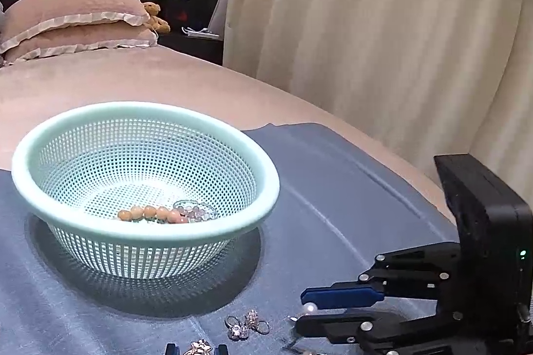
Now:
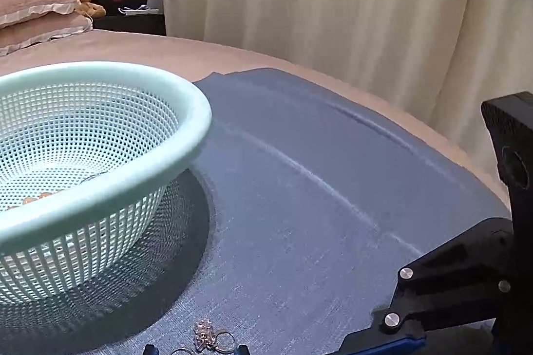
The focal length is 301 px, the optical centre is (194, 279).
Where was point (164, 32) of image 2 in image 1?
[222, 59]
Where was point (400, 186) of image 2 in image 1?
[401, 244]
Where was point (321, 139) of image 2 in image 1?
[347, 198]
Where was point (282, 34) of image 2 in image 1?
[331, 82]
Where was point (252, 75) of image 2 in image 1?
[300, 129]
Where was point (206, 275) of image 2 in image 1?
[255, 284]
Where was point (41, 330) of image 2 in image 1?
[147, 299]
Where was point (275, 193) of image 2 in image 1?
[305, 237]
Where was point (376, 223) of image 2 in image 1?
hidden
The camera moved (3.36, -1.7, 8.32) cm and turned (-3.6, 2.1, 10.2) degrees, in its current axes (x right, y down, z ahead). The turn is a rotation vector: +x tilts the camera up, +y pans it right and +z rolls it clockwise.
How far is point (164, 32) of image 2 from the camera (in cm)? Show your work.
Match in image 1: (222, 59)
Lens distortion: too large to triangulate
Estimated depth ≈ 117.4 cm
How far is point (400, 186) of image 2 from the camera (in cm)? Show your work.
Match in image 1: (401, 244)
Lens distortion: too large to triangulate
Estimated depth ≈ 23.7 cm
